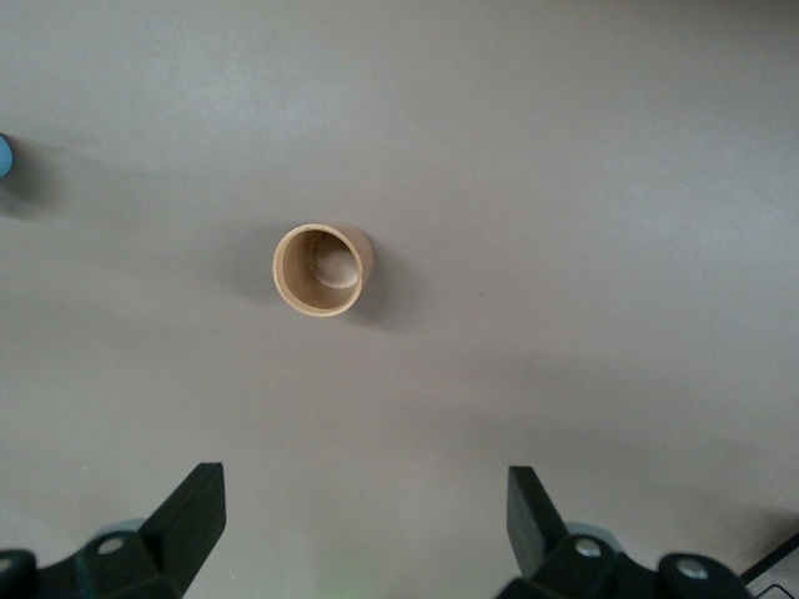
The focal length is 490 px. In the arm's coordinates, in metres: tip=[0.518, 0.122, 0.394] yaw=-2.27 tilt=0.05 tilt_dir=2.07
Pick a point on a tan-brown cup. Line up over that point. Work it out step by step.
Tan-brown cup: pixel (322, 261)
Where the gripper would land: (396, 297)
Error right in the picture ~ -0.079 m
Error up in the picture ~ 0.043 m
Picture right, in the arm's axes = (cos(yaw), sin(yaw)) = (cos(-2.27), sin(-2.27)) = (-0.644, -0.765)
Picture up, in the arm's axes = (-sin(yaw), cos(yaw)) = (0.765, -0.644)
Move = error right * picture right + error up * picture up = -0.079 * (-0.644, -0.765) + 0.043 * (0.765, -0.644) = (0.084, 0.033) m
Target = tip + move = (0.518, 0.122) + (0.084, 0.033) = (0.602, 0.155) m
Distance to move = sqrt(0.084**2 + 0.033**2) = 0.090 m
Lined up to begin with (within 0.02 m)? 0.090 >= 0.02, so no
